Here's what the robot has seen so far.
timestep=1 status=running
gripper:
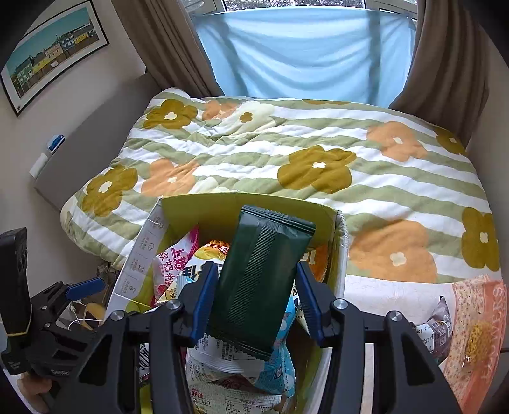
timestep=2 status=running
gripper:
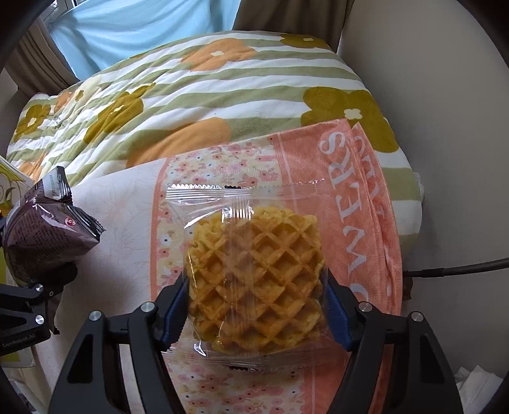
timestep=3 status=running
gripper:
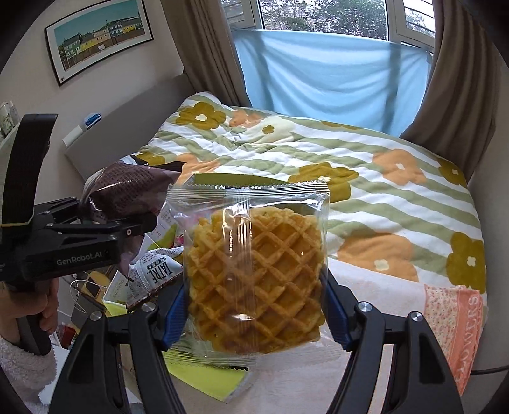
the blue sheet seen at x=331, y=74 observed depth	942 mm.
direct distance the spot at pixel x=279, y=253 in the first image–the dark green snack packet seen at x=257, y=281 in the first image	21 mm.
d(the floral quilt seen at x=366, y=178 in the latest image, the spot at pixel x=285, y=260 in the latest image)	749 mm.
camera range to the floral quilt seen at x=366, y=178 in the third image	685 mm.
